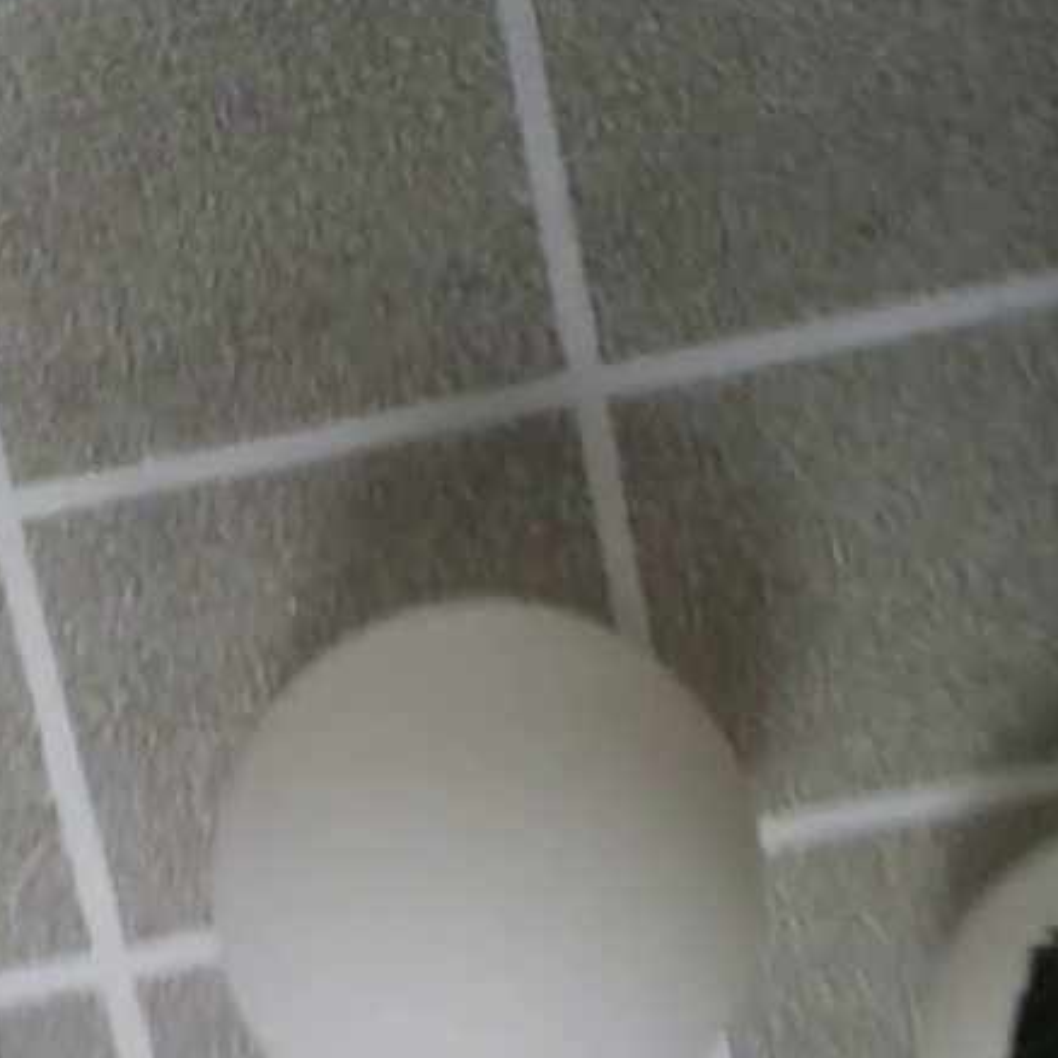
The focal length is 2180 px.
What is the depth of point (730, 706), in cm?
17.6
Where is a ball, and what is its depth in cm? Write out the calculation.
Location: (484, 861)
Edges: (247, 752), (725, 1025)
Size in the image = √((725 − 247)² + (1025 − 752)²) = 550 px
True size ≈ 3.9 cm
Distance = focal length × true size / size in the image = 2180 × 3.9 / 550 = 15.5 cm
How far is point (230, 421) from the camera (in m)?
0.171
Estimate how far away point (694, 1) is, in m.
0.166
